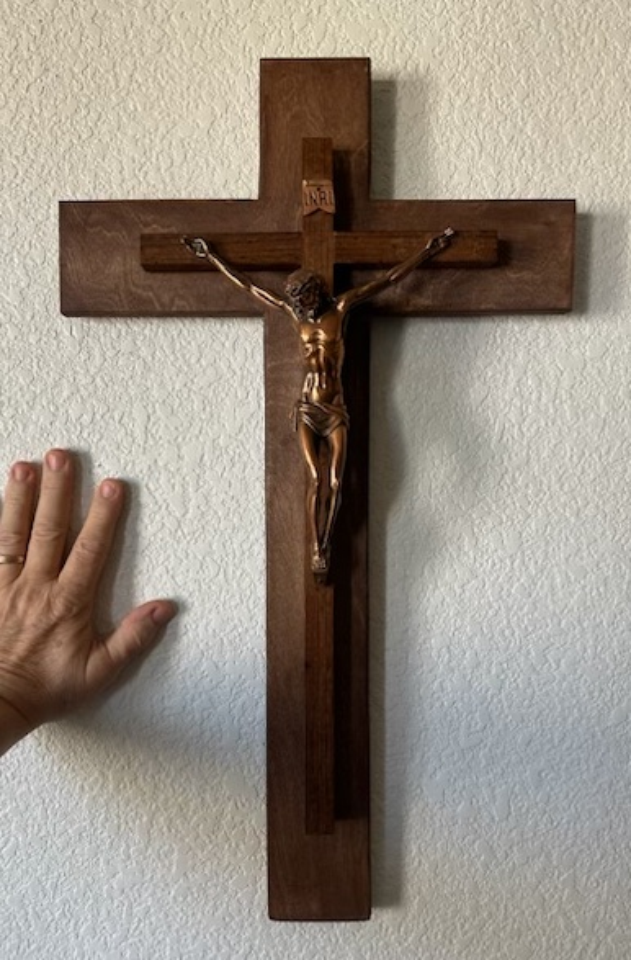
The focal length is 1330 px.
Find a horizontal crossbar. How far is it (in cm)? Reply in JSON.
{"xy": [291, 251], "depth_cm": 90.5}
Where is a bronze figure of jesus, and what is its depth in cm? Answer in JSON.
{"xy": [319, 372], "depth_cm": 87.4}
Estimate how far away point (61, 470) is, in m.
0.945
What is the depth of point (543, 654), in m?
0.968
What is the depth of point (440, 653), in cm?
96.7
